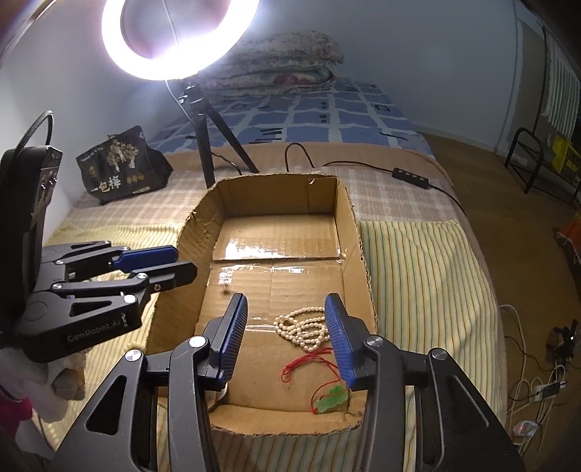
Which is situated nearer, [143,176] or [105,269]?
[105,269]

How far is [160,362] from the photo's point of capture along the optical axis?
0.065 metres

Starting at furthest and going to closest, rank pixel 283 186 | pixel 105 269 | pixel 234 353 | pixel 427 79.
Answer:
pixel 427 79
pixel 283 186
pixel 105 269
pixel 234 353

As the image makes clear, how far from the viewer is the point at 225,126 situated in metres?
0.329

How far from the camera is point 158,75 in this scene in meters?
0.225

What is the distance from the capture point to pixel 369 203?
31.6 centimetres

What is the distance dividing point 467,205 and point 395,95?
0.894m

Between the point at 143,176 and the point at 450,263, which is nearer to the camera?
the point at 450,263

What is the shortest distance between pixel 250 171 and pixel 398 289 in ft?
1.079

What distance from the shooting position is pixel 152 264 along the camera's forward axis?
0.159m

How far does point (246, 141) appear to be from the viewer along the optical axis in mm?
542

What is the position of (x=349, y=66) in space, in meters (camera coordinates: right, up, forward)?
(0.400, 1.109, 1.058)

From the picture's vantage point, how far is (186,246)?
0.225m

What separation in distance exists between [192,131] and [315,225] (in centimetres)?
63.7

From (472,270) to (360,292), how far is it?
178 millimetres

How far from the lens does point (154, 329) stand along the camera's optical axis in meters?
0.156

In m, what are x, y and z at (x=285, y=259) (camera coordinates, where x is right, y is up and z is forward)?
(-0.001, -0.020, 0.257)

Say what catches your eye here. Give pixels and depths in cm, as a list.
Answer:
- striped yellow cloth (429,276): 21.8 cm
- open cardboard box (349,203): 22.4 cm
- green pendant (329,398): 15.1 cm
- black tripod (204,140): 30.6 cm
- black printed bag (122,165): 36.4 cm
